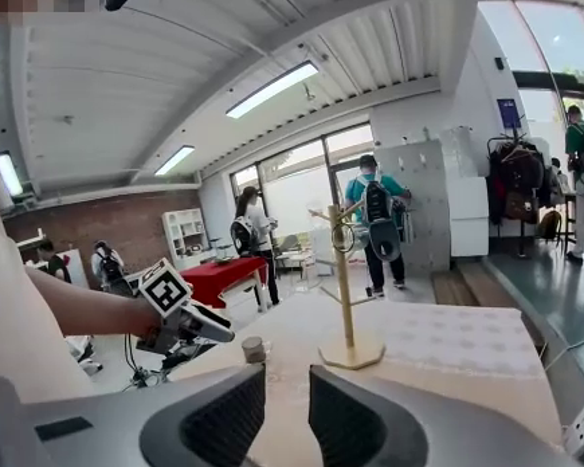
- Which is more close to camera, the spot at pixel (436, 361) or the spot at pixel (449, 132)?
- the spot at pixel (436, 361)
- Which is more close to camera, the spot at pixel (257, 145) or the spot at pixel (234, 309)?
- the spot at pixel (234, 309)
- Which is more close to camera, the spot at pixel (144, 243) or the spot at pixel (449, 208)?
- the spot at pixel (449, 208)
- What's the depth of the spot at pixel (447, 156) in this frame?
- I'd estimate 7.7 feet.
